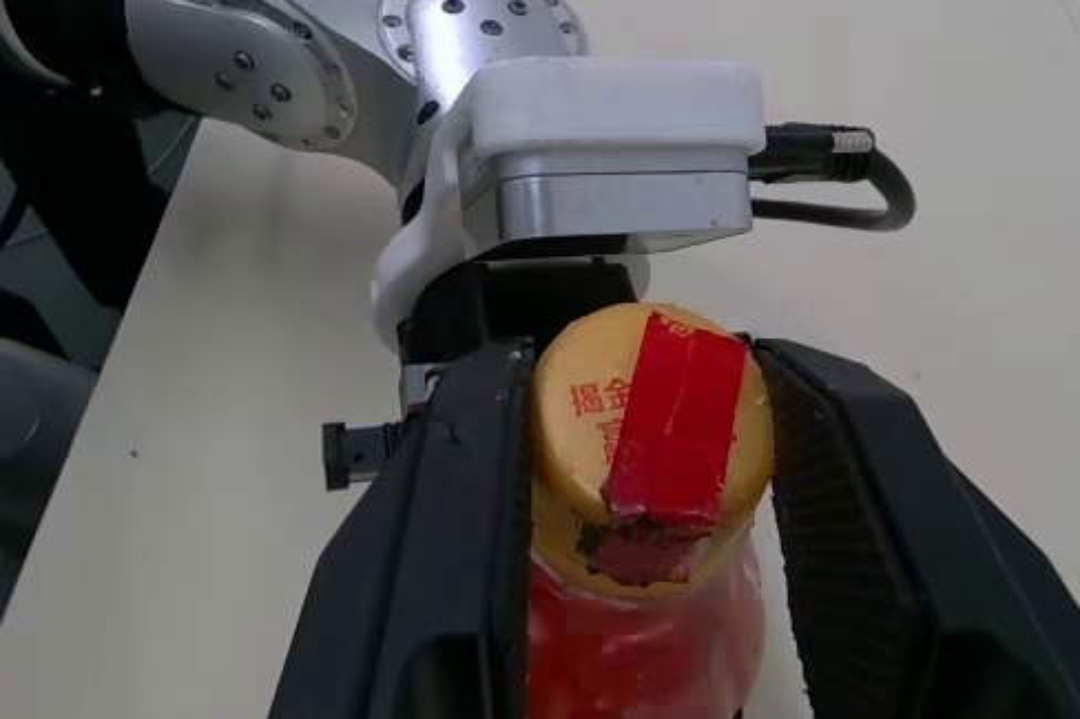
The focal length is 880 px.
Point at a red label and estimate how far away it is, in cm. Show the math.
Position in the image: (678, 425)
Edges: (657, 520), (695, 329)
Apparent span = √((695 - 657)² + (520 - 329)²) = 195 px
Real span ≈ 2.1 cm
Distance from the camera = focal length · real span / apparent span = 880 · 2.1 / 195 = 9.5 cm
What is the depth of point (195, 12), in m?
0.23
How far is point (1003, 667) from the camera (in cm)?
6.1
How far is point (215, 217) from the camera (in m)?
0.33
